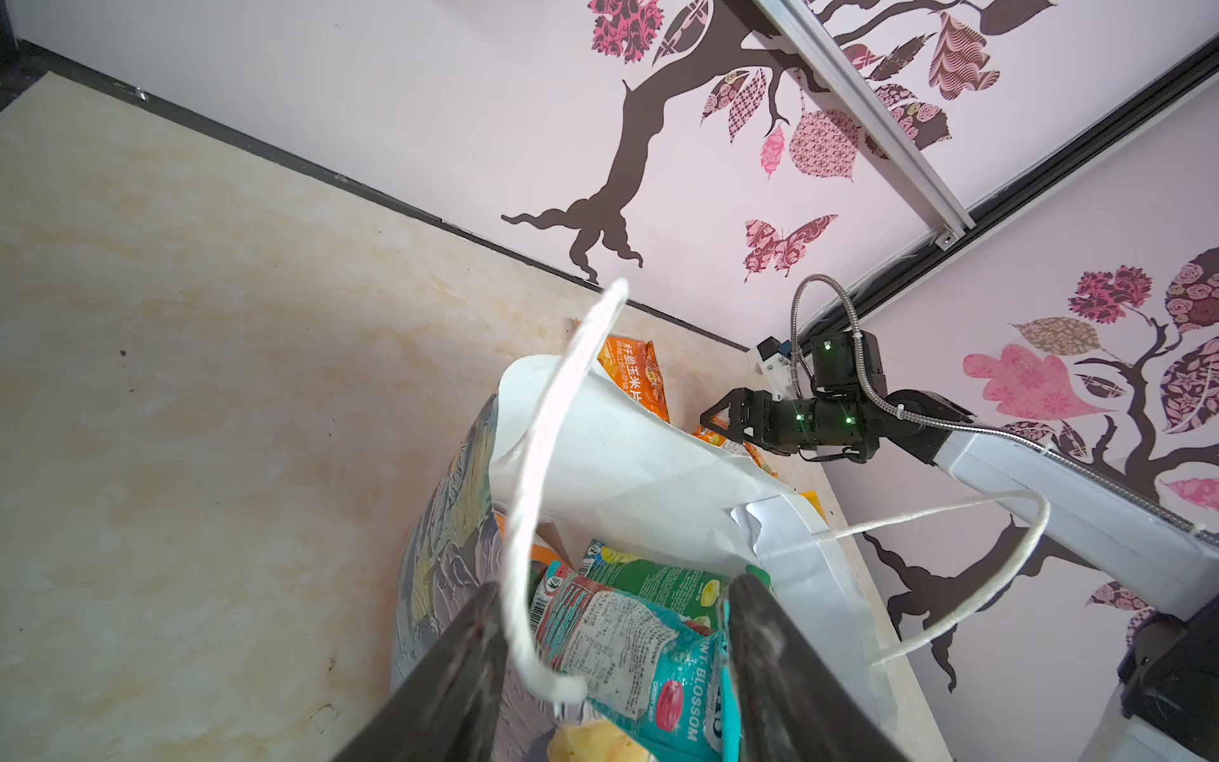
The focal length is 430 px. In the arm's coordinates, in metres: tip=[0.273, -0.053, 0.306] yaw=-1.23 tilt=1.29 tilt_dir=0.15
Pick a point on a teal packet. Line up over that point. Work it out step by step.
Teal packet: pixel (611, 639)
Spot straight below the gripper: (353, 741)
Error right in the picture: about 0.086 m
Error up in the picture: about 0.031 m
Picture right, in the arm's axes = (cos(yaw), sin(yaw)) = (cos(-1.23), sin(-1.23)) = (0.334, -0.942)
Picture up, in the arm's axes = (-sin(yaw), cos(yaw)) = (0.942, 0.334)
Move = error right * picture right + error up * picture up = 0.086 * (0.334, -0.942) + 0.031 * (0.942, 0.334) = (0.058, -0.071) m
Target = tip + move = (0.273, -0.053) + (0.058, -0.071) = (0.331, -0.124) m
Length of the move = sqrt(0.058^2 + (-0.071)^2) = 0.092 m
Lined up before the move (within 0.02 m)? 0.092 >= 0.02, so no
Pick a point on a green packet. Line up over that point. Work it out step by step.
Green packet: pixel (687, 591)
Spot straight below the gripper: (353, 741)
Error right in the picture: about 0.142 m
Error up in the picture: about 0.062 m
Picture right, in the arm's axes = (cos(yaw), sin(yaw)) = (cos(-1.23), sin(-1.23)) = (0.334, -0.942)
Picture up, in the arm's axes = (-sin(yaw), cos(yaw)) = (0.942, 0.334)
Move = error right * picture right + error up * picture up = 0.142 * (0.334, -0.942) + 0.062 * (0.942, 0.334) = (0.106, -0.113) m
Target = tip + move = (0.273, -0.053) + (0.106, -0.113) = (0.379, -0.166) m
Length of the move = sqrt(0.106^2 + (-0.113)^2) = 0.155 m
Lined up before the move (within 0.02 m)? 0.155 >= 0.02, so no
